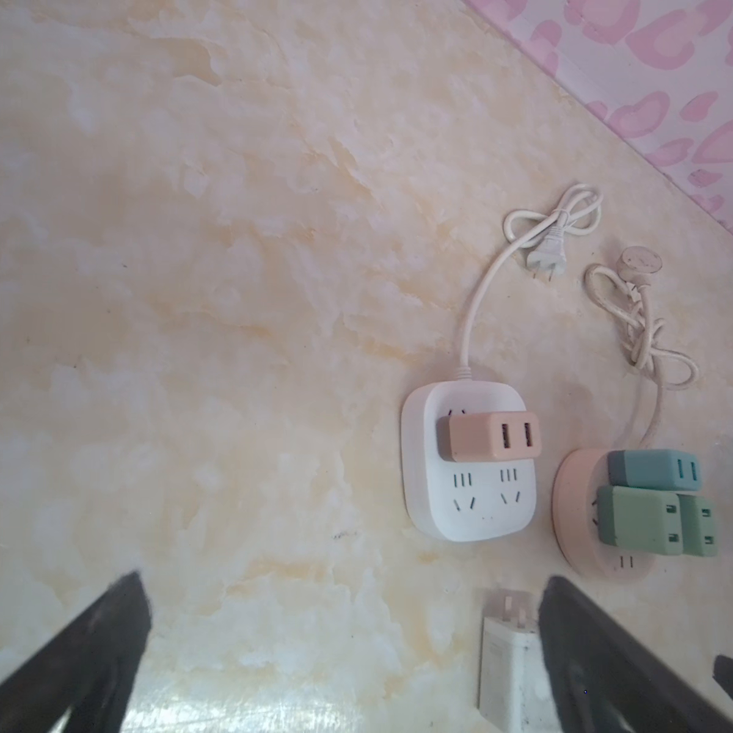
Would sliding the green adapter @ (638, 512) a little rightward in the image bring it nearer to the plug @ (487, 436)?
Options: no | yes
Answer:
no
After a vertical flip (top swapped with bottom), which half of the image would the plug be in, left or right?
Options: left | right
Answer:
right
